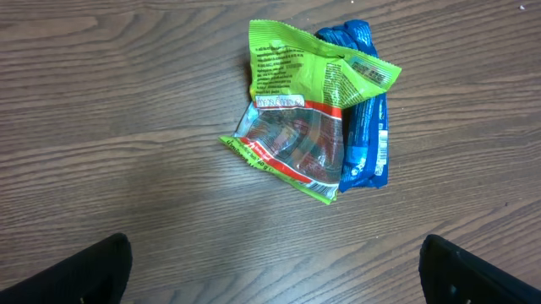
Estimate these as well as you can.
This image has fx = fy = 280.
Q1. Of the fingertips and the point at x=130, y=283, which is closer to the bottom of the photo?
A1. the point at x=130, y=283

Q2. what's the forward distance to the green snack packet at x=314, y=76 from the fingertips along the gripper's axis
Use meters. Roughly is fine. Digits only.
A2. 0.18

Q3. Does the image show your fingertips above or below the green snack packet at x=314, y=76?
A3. below

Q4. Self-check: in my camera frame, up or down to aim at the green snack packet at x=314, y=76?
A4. up

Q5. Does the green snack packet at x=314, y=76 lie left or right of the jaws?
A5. right

